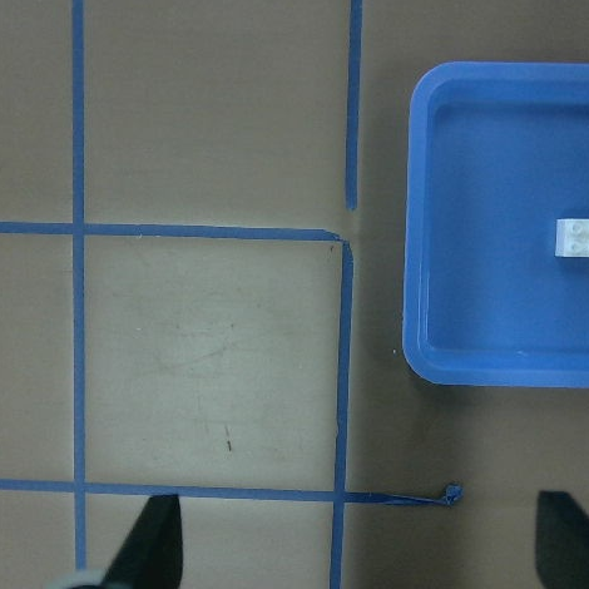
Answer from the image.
TCP aim correction toward the blue tray near (520, 147) - right 0.161 m; up 0.141 m
axial distance tip to the blue tray near (520, 147) - 0.360 m
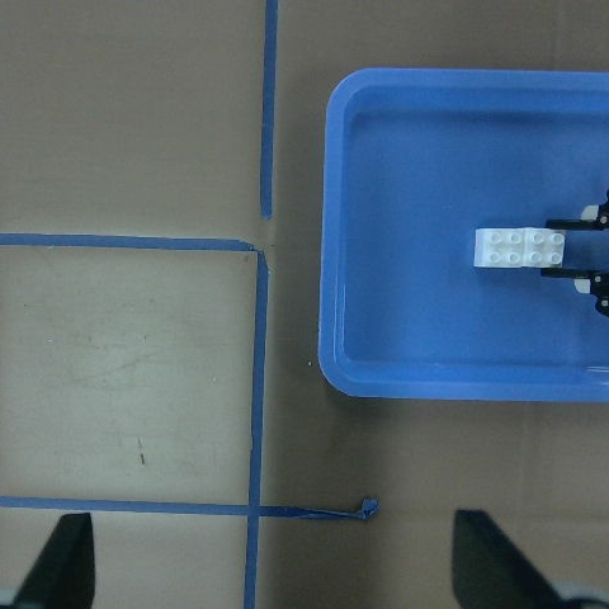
TCP aim correction toward the white block near (501, 248) - right 0.209 m; up 0.069 m
axial distance tip to the blue tray near (439, 155) - 0.358 m
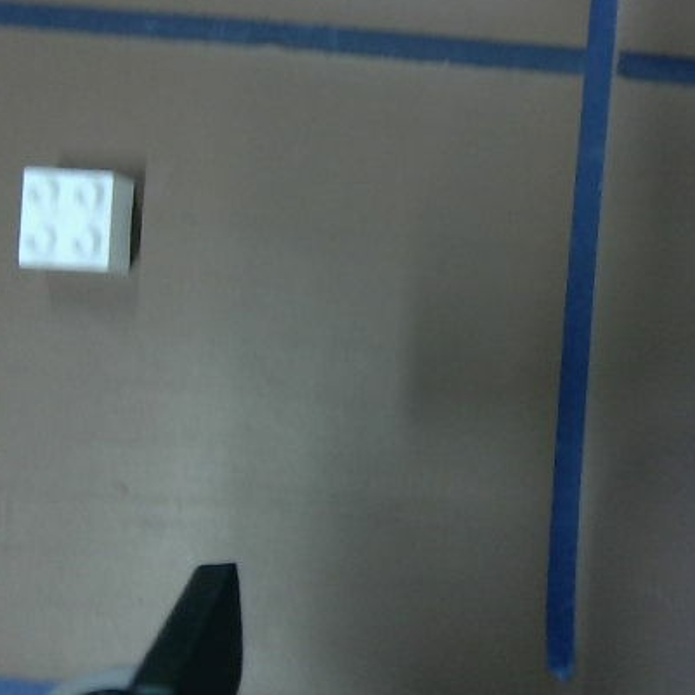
TCP aim correction toward the white block near (73, 227) - left 0.142 m; up 0.062 m
axial distance tip to the white block near (73, 227) - 0.138 m
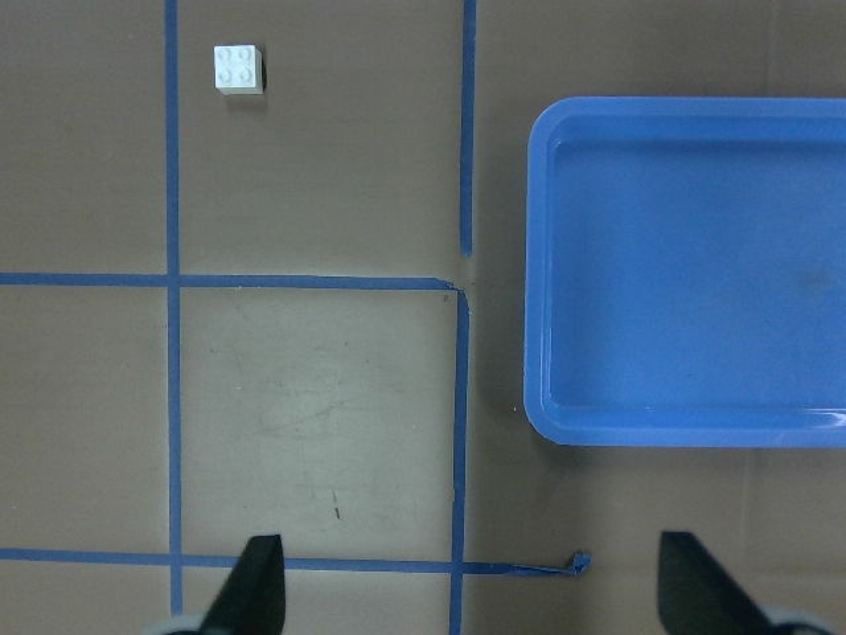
TCP aim correction toward the blue tray near (685, 250) - right 0.194 m; up 0.075 m
axial distance tip to the blue tray near (685, 250) - 0.347 m
